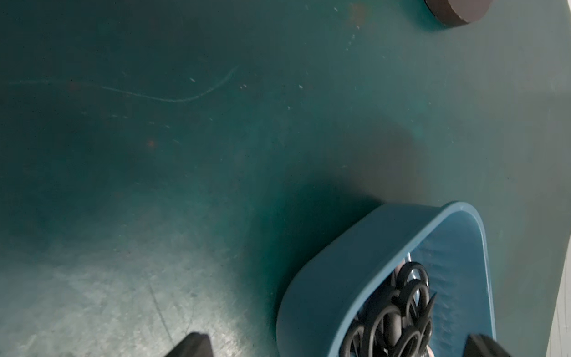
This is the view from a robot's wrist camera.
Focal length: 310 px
distance from camera to the storage box at (313, 293)? Say it as you would aloud. Seventeen centimetres.
For this photo, is point (57, 271) or point (490, 305) closer to the camera? Point (57, 271).
Estimate, in the real 3D scene, the distance from point (497, 13) to the storage box at (313, 293). Say it as you would aloud. Thirty-four centimetres.
Depth comparison between point (497, 13) and point (306, 245): which is farther? Point (497, 13).
If you measured from the camera, would point (555, 126) or point (485, 322) be closer? Point (485, 322).
How far is point (243, 253) from where the picture was taken? Say it as you would aloud. Eighteen centimetres.
